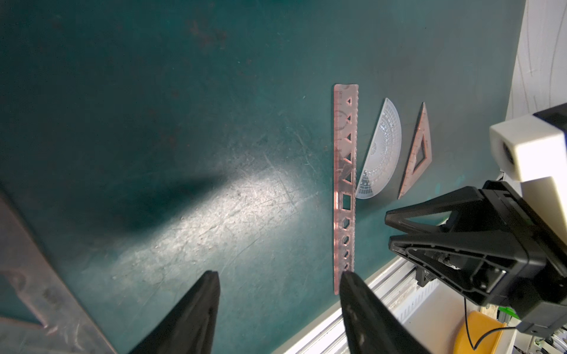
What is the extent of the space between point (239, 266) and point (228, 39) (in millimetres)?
150

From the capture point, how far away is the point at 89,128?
0.10 m

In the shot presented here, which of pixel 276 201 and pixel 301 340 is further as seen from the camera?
pixel 301 340

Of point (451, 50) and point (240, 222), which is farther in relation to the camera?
point (451, 50)

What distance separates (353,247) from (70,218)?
0.770 ft

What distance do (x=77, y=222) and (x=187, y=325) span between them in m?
0.08

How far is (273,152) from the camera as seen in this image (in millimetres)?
153

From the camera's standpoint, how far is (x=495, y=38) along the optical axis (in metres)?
0.33

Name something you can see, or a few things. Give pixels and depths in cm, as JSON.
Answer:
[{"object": "smoky set square", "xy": [418, 150], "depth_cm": 26.5}, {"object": "protractor", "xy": [381, 153], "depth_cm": 22.4}]

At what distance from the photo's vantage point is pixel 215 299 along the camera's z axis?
9.4 cm

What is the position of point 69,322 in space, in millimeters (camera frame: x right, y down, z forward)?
(-115, 76, 107)

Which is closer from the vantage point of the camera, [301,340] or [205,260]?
[205,260]

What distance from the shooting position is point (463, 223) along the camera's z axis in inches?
7.44

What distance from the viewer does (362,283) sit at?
0.08 m

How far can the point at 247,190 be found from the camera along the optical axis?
147 millimetres

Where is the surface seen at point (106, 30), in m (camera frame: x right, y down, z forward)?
(-0.084, -0.064, 0.095)

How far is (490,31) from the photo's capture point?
0.32m

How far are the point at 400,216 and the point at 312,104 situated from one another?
135 millimetres
